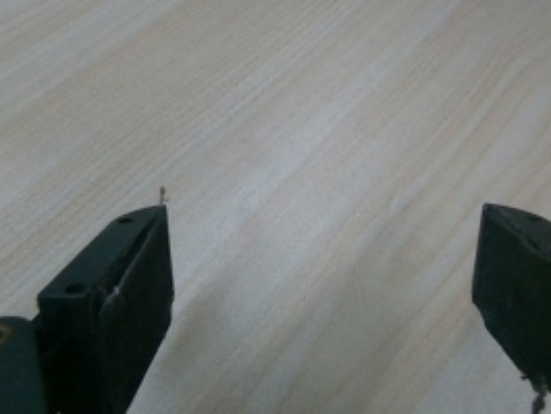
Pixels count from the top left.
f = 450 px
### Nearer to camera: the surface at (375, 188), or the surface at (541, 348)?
surface at (541, 348)

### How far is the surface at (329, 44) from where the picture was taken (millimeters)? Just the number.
166

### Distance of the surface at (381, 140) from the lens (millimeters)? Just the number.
147

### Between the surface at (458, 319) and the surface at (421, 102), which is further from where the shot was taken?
surface at (421, 102)

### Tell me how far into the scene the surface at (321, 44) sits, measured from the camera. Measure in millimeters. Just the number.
165

